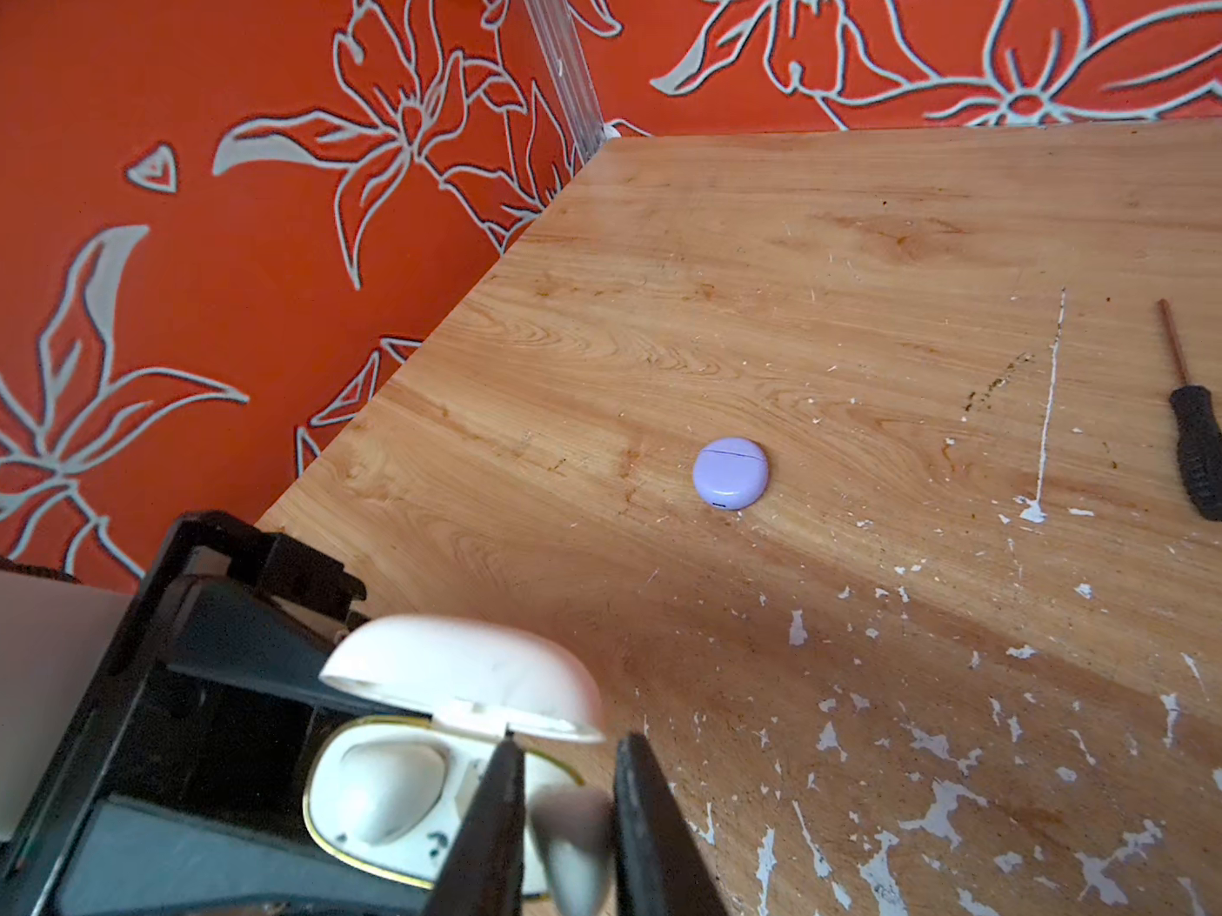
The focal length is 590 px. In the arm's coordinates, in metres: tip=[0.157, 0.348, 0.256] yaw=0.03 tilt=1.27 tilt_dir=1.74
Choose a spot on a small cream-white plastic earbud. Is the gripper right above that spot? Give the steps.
Small cream-white plastic earbud: at (569, 840)
Where the gripper would land: (573, 772)
Offset right in the picture ~ -0.001 m
Offset up in the picture ~ -0.009 m
Picture right, in the arm's axes = (cos(yaw), sin(yaw)) = (cos(0.03), sin(0.03)) = (1.000, 0.030)
Picture up, in the arm's axes = (-sin(yaw), cos(yaw)) = (-0.030, 1.000)
Move = offset right * picture right + offset up * picture up = -0.001 * (1.000, 0.030) + (-0.009) * (-0.030, 1.000) = (-0.001, -0.009) m
Goal = tip + move = (0.157, 0.348) + (-0.001, -0.009) = (0.156, 0.339) m
Length of the move = sqrt((-0.001)**2 + (-0.009)**2) = 0.009 m
Lined up (within 0.02 m)? 0.009 < 0.02, so yes
